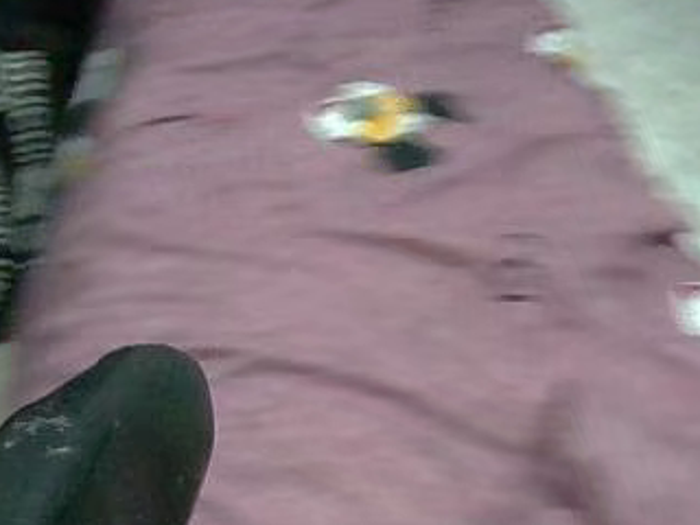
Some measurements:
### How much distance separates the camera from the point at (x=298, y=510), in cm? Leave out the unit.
39.9

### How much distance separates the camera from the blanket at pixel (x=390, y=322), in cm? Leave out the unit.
52.9

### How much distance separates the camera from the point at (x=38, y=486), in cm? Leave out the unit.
6.9

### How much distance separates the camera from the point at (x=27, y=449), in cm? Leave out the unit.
7.3

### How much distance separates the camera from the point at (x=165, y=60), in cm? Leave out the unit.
81.8

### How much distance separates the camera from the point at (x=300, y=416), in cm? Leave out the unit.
44.7

